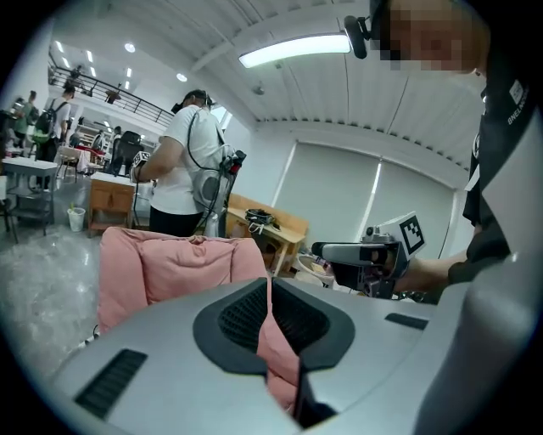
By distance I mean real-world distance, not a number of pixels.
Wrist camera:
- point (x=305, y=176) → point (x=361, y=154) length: 4 ft
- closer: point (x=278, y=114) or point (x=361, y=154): point (x=361, y=154)
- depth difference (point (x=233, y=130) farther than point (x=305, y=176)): 3 ft
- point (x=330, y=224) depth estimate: 8 ft
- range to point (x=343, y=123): 7 ft
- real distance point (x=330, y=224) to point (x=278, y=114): 9 ft
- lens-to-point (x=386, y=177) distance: 6 ft
